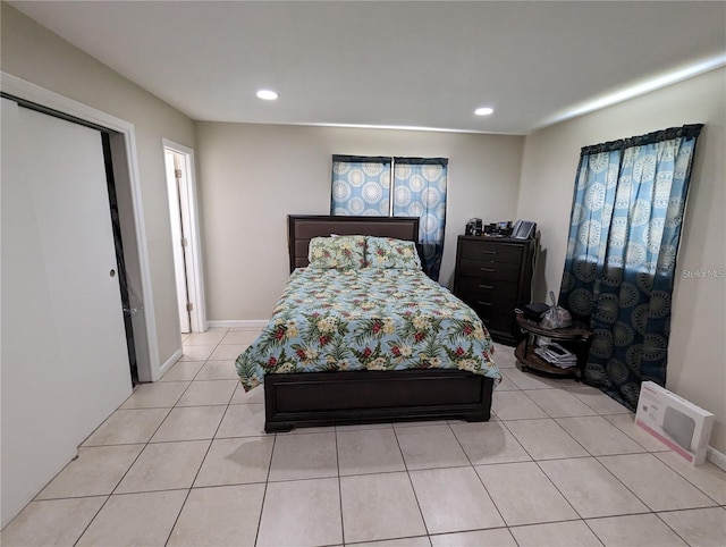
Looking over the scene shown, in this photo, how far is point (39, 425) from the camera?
1629 millimetres

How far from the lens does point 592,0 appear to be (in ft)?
4.38

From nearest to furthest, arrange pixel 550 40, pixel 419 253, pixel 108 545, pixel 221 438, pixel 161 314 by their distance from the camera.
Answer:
1. pixel 108 545
2. pixel 550 40
3. pixel 221 438
4. pixel 161 314
5. pixel 419 253

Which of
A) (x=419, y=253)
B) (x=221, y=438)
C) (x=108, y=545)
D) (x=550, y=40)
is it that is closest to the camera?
(x=108, y=545)

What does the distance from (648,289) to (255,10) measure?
287cm

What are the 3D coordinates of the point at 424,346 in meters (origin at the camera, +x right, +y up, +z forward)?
(0.39, -0.46, 2.09)

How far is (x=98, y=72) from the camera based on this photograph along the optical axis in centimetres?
202

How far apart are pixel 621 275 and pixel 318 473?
2.52 meters

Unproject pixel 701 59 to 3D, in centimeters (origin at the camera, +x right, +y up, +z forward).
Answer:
(190, 120, 186)

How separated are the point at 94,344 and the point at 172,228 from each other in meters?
1.61

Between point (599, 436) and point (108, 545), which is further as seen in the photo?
point (599, 436)

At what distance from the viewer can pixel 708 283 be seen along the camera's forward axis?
1961 mm

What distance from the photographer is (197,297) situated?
3688 mm

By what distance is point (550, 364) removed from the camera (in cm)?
286

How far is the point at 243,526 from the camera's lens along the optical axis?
1.50 meters

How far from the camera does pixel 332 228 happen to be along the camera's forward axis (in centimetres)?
368

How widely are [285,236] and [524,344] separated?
8.99 ft

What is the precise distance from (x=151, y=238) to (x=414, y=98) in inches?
92.7

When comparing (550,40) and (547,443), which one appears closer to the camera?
(550,40)

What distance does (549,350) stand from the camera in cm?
297

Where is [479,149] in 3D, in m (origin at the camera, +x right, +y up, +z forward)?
(1.34, 1.43, 3.79)

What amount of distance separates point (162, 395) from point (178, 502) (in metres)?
1.12
